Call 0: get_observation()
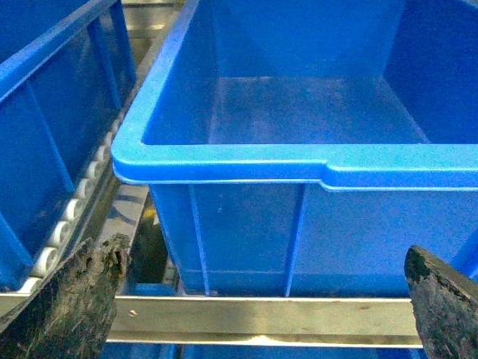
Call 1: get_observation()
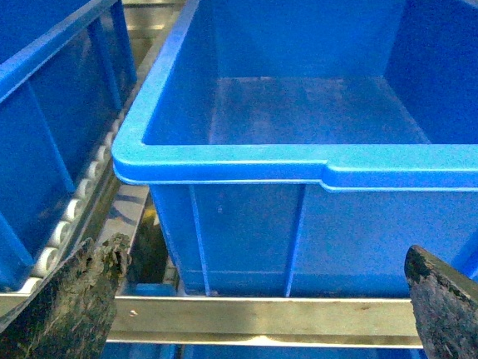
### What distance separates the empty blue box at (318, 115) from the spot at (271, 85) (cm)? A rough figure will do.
13 cm

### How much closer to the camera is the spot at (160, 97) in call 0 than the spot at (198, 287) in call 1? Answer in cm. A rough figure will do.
5 cm

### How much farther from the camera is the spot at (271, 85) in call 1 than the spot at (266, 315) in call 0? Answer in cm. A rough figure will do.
34 cm

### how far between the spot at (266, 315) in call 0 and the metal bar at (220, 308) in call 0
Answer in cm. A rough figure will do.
4 cm

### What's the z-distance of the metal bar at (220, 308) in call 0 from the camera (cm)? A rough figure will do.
27 cm

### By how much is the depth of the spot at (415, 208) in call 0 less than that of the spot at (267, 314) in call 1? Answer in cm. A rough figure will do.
8 cm

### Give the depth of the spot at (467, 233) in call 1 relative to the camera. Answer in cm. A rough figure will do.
22 cm

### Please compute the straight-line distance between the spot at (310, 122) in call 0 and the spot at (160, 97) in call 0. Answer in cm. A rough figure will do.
33 cm

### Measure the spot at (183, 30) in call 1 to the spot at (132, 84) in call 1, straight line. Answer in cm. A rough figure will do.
23 cm

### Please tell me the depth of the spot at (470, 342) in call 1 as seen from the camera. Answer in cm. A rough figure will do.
7 cm

